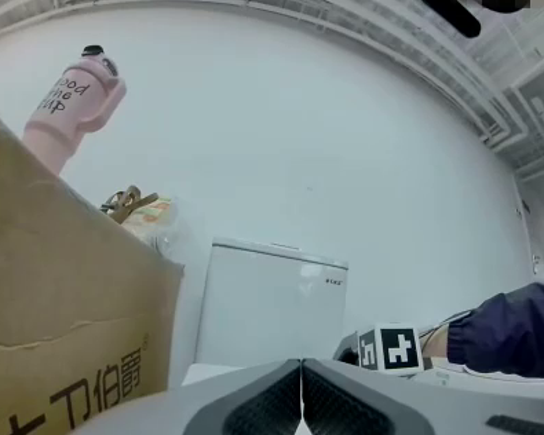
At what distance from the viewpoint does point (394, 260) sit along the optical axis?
81.1 centimetres

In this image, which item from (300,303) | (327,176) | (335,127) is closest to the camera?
(300,303)

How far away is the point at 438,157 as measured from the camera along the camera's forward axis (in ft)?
3.973

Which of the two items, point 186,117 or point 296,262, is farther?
point 186,117

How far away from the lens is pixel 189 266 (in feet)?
2.085

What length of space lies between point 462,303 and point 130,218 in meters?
1.552

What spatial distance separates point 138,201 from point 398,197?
1072 millimetres

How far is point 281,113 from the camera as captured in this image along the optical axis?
0.973 metres

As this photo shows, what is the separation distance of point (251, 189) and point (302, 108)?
55.7 centimetres

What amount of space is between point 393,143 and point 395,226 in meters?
0.548

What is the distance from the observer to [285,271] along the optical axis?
1.567ft

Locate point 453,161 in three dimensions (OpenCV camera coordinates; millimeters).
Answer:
(1364, -504, 1265)

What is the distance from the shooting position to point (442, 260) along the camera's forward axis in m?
0.886

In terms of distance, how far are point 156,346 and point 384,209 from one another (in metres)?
1.008

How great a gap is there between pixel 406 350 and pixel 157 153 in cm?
93.2

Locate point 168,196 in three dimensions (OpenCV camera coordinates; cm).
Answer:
(-35.9, -8.2, 71.2)

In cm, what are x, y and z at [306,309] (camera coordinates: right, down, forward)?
(7.9, 21.6, 45.2)

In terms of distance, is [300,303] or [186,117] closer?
[300,303]

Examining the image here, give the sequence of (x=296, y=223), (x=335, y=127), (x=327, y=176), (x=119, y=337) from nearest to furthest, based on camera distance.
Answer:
1. (x=119, y=337)
2. (x=296, y=223)
3. (x=327, y=176)
4. (x=335, y=127)

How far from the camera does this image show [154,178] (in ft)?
2.386

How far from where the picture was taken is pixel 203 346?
386 mm

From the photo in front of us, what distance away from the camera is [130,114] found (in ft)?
2.680

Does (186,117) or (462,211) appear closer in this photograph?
(186,117)
